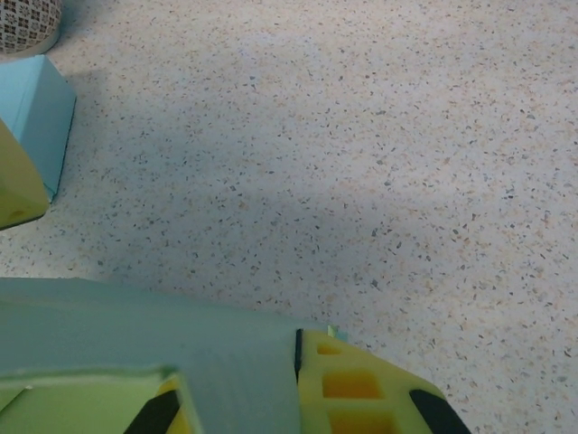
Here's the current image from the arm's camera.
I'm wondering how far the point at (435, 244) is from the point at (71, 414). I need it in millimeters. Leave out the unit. 220
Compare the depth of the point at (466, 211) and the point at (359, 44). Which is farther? point at (359, 44)
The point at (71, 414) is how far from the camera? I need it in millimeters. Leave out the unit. 183
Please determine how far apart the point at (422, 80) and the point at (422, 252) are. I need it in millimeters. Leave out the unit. 141
